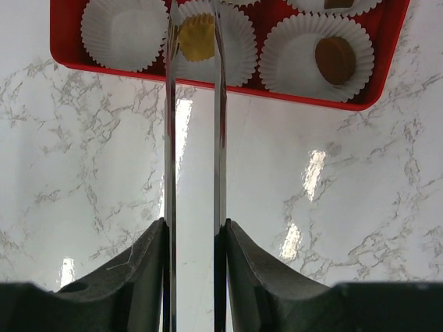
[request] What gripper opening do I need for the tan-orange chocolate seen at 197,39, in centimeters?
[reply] 1.8 cm
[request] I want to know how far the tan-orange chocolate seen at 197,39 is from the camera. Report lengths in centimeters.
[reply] 15.9 cm
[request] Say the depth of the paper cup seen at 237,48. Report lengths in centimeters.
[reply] 25.0 cm
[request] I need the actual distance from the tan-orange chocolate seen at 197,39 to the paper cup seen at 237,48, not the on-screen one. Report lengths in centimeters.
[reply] 10.3 cm
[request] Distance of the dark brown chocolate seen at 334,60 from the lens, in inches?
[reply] 9.1 in
